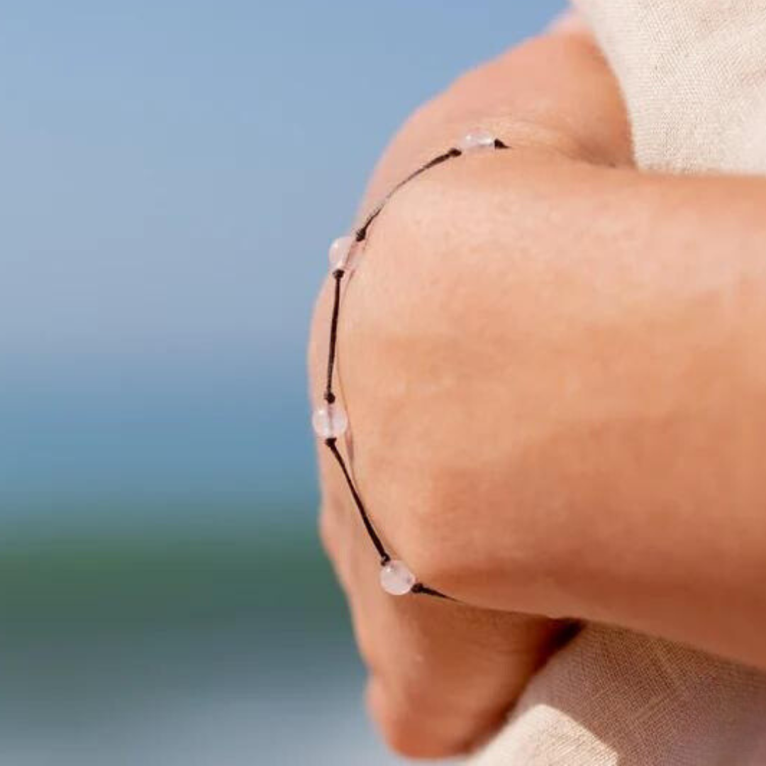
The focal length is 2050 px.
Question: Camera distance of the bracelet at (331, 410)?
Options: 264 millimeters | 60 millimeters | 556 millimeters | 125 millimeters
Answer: 264 millimeters

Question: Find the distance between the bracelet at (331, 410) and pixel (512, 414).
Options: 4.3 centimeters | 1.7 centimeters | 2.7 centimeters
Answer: 4.3 centimeters

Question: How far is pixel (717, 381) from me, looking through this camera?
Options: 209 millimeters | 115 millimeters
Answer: 209 millimeters

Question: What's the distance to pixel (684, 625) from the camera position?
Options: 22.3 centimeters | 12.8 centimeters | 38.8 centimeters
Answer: 22.3 centimeters

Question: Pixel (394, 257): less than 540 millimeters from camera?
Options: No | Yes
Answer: Yes

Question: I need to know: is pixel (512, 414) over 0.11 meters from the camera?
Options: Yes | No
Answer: Yes

